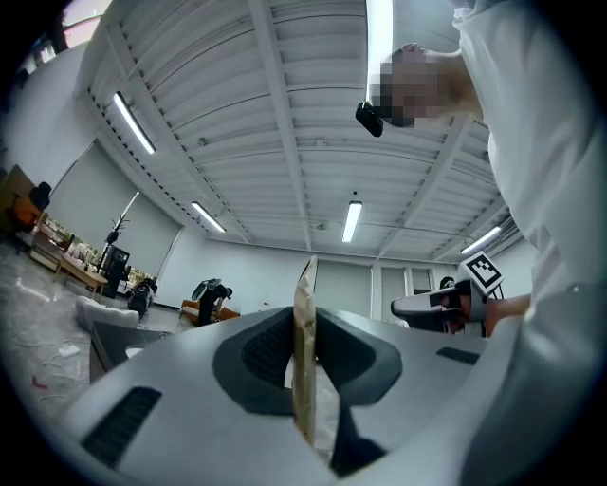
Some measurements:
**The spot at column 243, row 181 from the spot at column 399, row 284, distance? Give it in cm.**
460.3cm.

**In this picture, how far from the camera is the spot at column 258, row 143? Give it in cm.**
165.2cm.

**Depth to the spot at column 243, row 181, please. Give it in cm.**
231.2cm.

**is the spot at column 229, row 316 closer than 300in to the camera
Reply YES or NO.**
YES.

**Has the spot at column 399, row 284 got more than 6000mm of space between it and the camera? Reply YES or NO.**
NO.

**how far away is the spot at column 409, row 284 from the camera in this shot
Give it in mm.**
3419mm.

